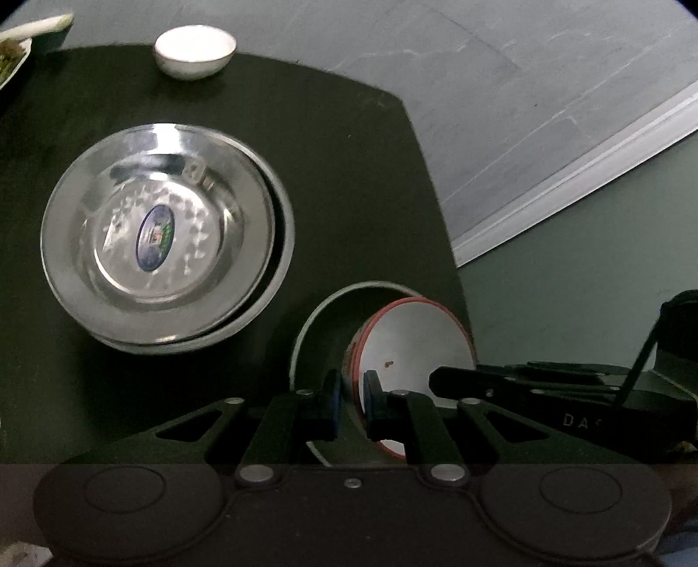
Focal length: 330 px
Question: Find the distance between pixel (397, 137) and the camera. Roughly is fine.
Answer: 36 centimetres

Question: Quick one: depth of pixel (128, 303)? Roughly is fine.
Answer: 15 centimetres

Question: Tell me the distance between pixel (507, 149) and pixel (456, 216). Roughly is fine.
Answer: 26 centimetres

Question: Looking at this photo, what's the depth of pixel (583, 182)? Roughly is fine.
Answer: 57 centimetres

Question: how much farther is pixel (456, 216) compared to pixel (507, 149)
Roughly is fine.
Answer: 24 centimetres

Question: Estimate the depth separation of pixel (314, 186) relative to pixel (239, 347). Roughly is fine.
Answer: 7 centimetres

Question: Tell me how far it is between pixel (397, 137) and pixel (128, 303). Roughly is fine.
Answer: 34 centimetres

